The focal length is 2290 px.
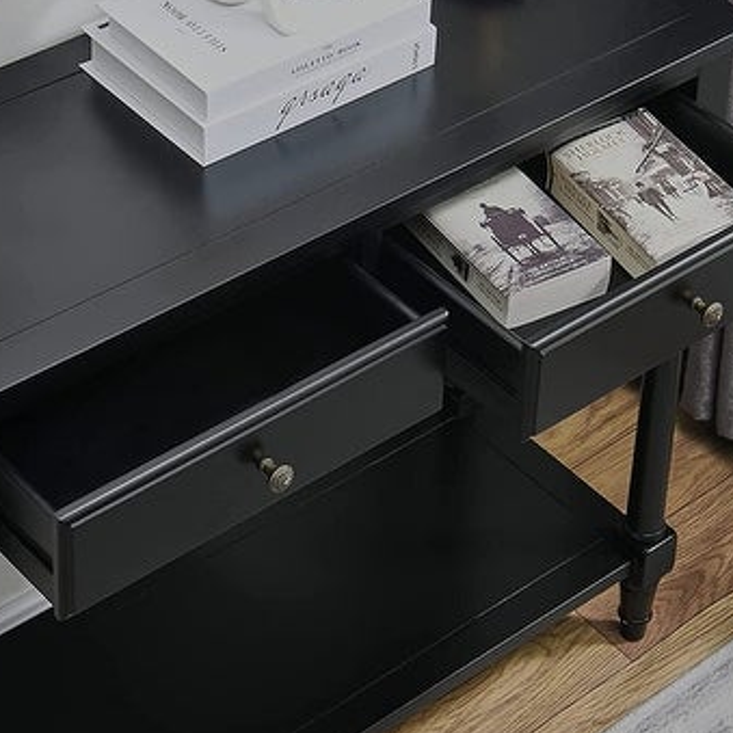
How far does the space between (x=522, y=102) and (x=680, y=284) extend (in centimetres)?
22

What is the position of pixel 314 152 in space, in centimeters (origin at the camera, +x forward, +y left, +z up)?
(199, 5, 19)

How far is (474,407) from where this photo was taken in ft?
8.51

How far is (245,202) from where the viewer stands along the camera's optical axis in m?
1.93

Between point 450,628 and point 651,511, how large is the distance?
0.83ft

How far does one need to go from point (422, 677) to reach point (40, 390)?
2.37 ft

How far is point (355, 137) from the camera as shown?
6.59ft

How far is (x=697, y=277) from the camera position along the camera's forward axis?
2.05 m

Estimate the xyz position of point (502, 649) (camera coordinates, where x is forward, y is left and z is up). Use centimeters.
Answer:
(241, -14, -30)

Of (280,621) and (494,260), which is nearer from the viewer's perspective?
(494,260)

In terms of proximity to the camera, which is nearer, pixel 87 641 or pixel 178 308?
pixel 178 308

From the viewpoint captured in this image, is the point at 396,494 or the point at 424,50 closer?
the point at 424,50

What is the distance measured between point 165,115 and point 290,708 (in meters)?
0.67

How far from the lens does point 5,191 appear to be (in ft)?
6.35

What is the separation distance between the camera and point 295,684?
235cm

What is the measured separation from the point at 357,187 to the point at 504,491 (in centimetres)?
69

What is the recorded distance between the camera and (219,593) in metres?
2.42

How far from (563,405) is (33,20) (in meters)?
0.60

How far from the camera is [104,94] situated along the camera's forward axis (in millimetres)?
2048

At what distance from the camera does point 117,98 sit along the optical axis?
2034 millimetres

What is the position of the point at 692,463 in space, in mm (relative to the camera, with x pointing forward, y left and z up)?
(2774, -397, -118)
